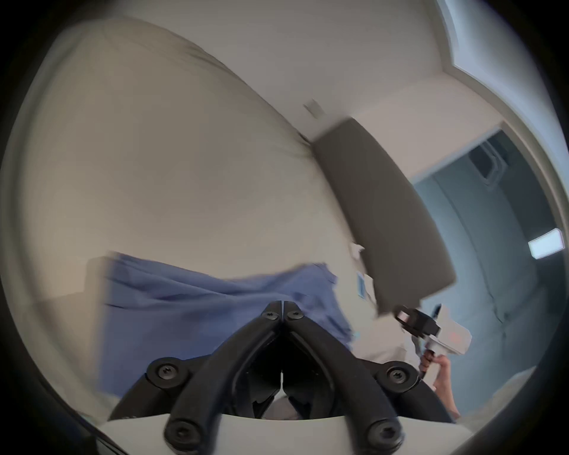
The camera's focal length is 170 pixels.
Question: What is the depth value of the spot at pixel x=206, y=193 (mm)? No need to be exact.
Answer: 260

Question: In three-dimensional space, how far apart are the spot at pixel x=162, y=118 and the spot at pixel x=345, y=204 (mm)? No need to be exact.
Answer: 1100

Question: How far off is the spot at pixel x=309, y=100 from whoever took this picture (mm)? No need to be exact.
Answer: 1099

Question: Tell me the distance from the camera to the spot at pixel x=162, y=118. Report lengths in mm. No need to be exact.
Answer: 227

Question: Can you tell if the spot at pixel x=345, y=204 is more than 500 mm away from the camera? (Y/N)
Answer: Y

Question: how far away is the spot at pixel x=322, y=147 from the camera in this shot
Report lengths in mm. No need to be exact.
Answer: 1375

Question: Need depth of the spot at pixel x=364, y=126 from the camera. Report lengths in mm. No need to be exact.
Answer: 1213

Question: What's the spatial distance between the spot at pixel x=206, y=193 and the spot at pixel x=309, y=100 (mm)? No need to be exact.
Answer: 1323

